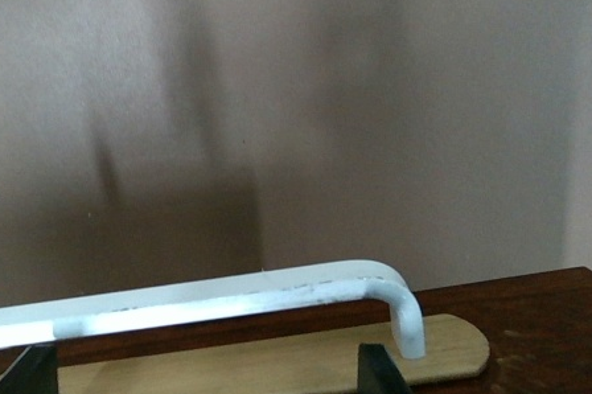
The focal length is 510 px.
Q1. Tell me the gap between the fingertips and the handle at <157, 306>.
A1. The gap is 1.0 inches.

